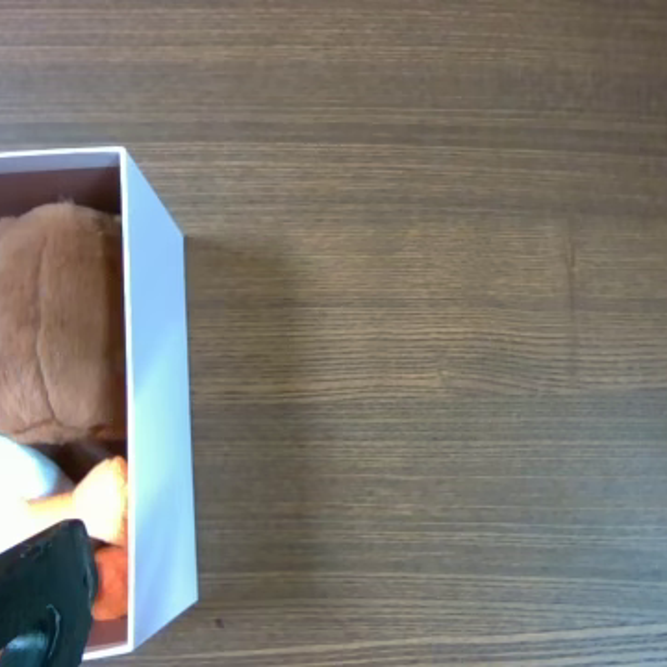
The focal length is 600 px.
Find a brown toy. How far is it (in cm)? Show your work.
Position in the image: (50, 395)
Edges: (50, 204), (50, 441)
Size in pixels = 441 - 204 = 237 px
Physical size ≈ 9.7 cm
Depth = focal length × physical size / size in pixels = 600 × 9.7 / 237 = 24.6 cm
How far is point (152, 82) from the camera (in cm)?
35.3
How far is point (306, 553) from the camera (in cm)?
29.5
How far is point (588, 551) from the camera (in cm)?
30.6
